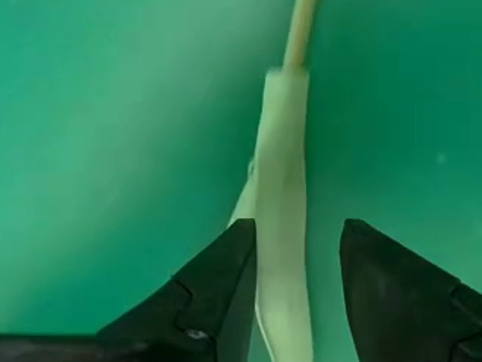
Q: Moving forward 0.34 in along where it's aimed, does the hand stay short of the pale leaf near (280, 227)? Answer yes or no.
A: yes
